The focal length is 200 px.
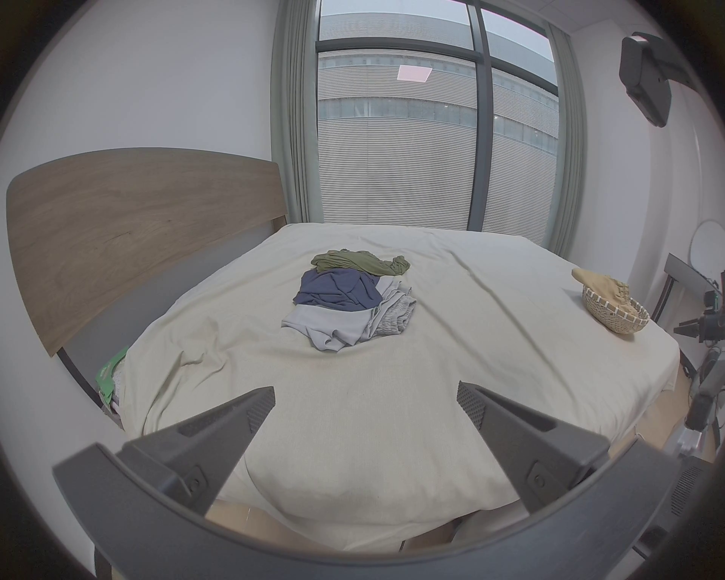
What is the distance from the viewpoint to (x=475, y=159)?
1363mm

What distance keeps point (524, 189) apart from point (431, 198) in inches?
36.56

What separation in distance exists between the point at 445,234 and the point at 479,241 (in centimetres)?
22.0

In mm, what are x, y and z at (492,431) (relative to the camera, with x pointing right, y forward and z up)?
(52, 58, -56)

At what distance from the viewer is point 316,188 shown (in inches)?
53.88

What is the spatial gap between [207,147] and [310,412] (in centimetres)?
104.7

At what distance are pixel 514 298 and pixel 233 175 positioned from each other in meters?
1.251

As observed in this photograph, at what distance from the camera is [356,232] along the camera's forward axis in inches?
45.65

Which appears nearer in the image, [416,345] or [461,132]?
[416,345]

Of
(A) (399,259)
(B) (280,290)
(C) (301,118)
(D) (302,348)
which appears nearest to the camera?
(D) (302,348)

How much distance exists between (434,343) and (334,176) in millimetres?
1645

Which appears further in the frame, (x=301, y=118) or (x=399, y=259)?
(x=301, y=118)

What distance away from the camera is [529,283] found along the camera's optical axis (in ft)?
1.904

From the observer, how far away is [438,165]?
1436mm

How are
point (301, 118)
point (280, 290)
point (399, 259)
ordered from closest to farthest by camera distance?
point (280, 290) < point (399, 259) < point (301, 118)

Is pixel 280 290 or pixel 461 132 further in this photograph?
pixel 461 132

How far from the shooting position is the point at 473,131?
4.105 ft

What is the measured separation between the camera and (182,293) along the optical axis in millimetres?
501

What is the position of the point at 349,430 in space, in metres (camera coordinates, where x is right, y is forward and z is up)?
(-0.017, 0.219, -0.180)

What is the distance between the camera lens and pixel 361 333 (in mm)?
367

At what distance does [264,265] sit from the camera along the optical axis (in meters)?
0.677

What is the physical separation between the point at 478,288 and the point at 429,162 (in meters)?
1.416

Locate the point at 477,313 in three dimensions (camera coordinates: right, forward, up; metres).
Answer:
(0.282, 0.436, -0.056)
